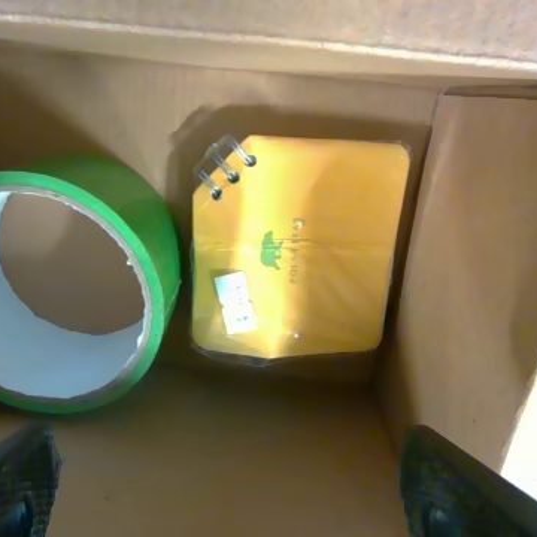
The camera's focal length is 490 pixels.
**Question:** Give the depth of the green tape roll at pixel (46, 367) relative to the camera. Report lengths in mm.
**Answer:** The depth is 195 mm.

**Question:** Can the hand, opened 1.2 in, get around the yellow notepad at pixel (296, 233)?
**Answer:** nope

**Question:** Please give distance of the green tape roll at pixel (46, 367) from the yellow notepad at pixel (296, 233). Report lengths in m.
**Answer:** They're about 0.113 m apart.

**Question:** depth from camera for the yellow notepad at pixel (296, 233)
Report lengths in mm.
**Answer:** About 178 mm from the camera.

